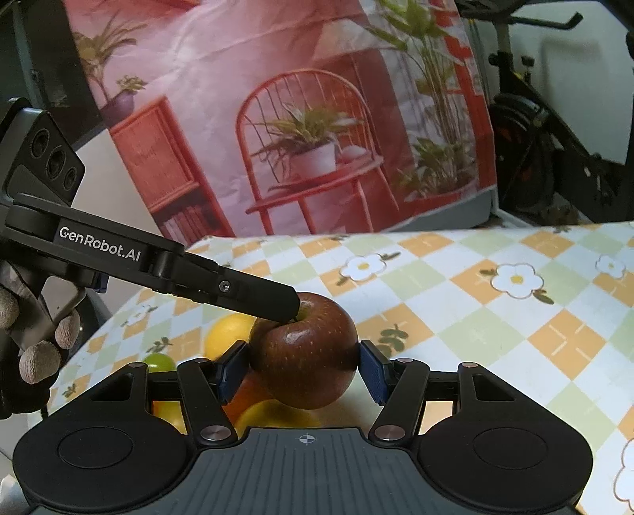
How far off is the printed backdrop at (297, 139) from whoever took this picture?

0.80 metres

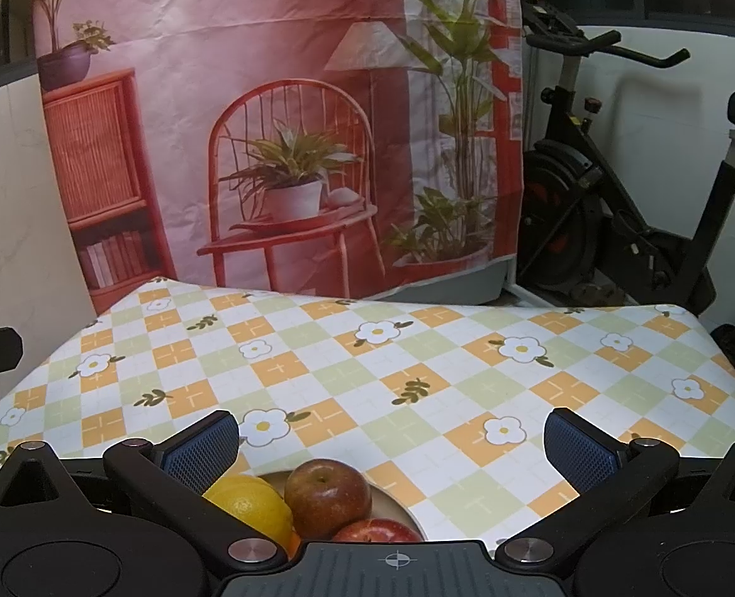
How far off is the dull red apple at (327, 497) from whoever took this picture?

0.29 metres

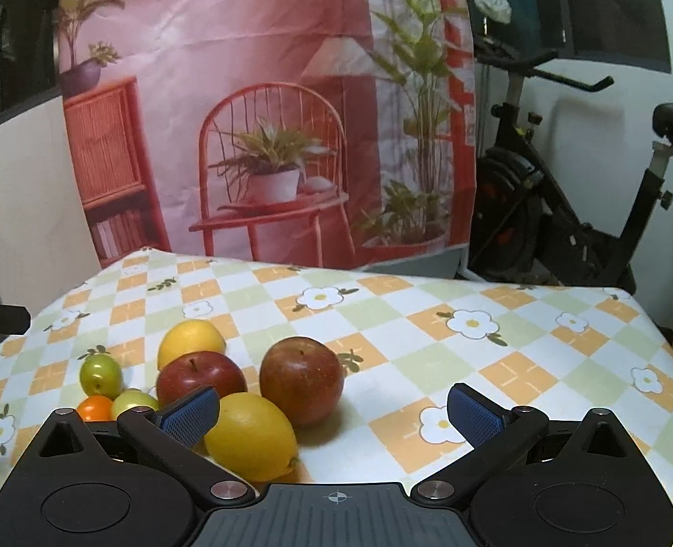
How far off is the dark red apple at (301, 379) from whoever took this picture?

0.22 metres

